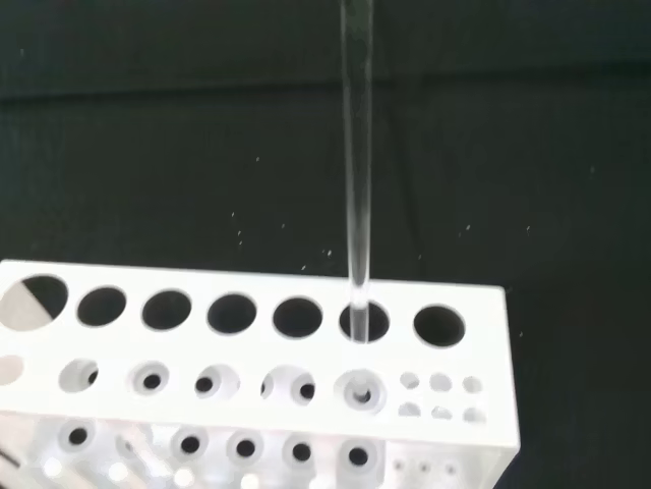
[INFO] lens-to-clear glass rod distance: 0.532 m.
